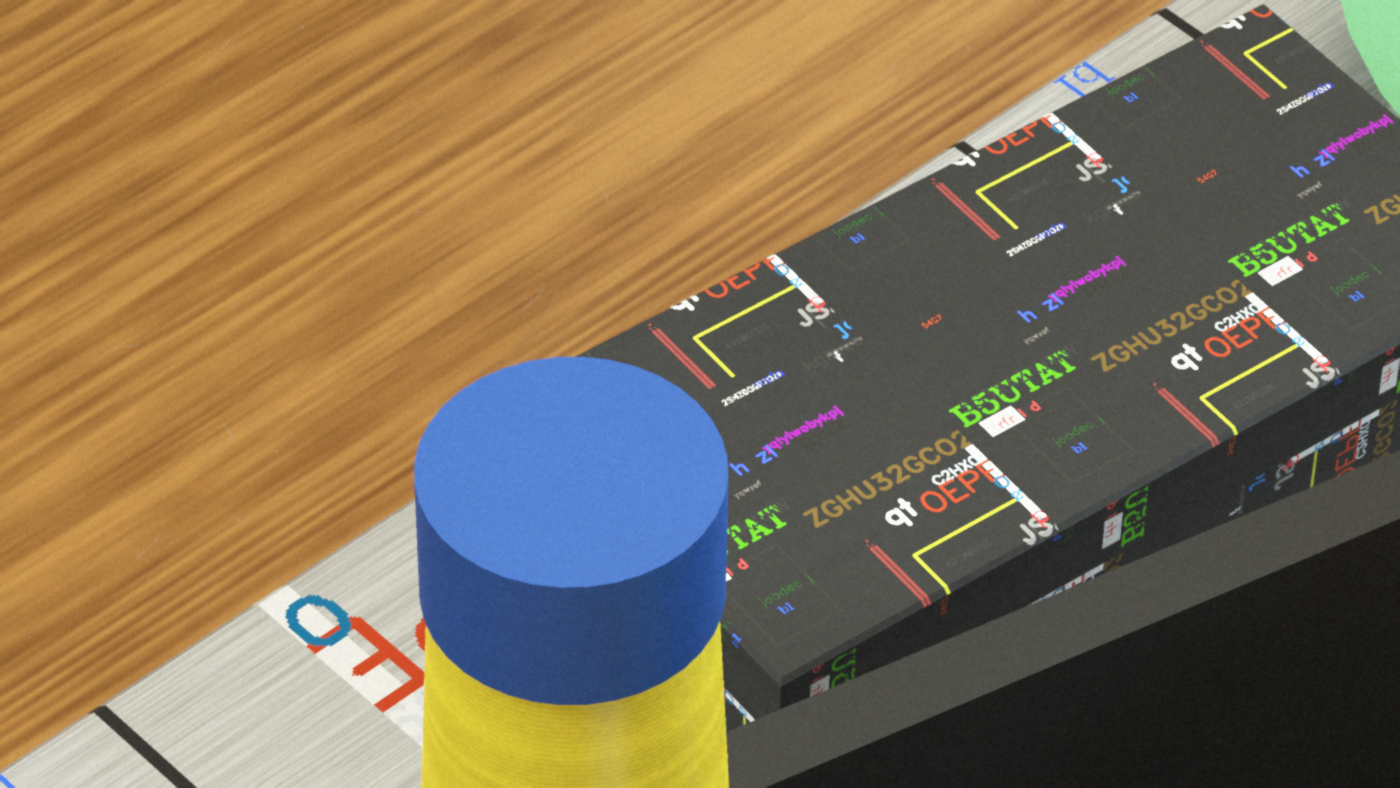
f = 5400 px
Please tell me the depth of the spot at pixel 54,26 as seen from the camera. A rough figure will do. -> It's 204 centimeters away.
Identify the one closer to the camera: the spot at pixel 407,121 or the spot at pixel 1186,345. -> The spot at pixel 1186,345 is nearer the lens.
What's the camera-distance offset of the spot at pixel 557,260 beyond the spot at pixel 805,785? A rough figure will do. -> By about 127 centimeters.
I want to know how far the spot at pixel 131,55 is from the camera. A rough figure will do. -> 203 centimeters, roughly.
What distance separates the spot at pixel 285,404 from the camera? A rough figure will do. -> Estimated at 191 centimeters.
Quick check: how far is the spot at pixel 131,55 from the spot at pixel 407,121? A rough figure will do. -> Straight line: 11 centimeters.
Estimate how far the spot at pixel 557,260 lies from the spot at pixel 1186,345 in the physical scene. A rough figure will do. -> About 118 centimeters apart.
